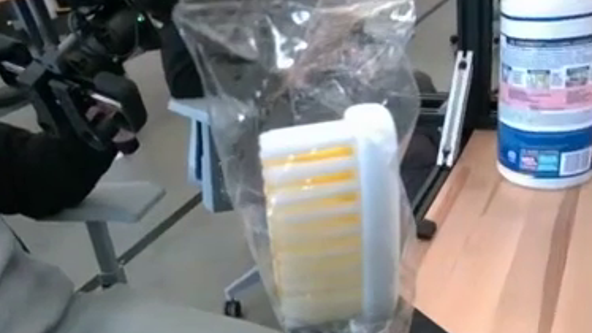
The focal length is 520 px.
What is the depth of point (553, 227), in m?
0.497
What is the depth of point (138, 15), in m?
0.582
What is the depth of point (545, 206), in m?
0.528
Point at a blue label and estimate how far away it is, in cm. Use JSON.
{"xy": [540, 154], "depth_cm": 53.2}
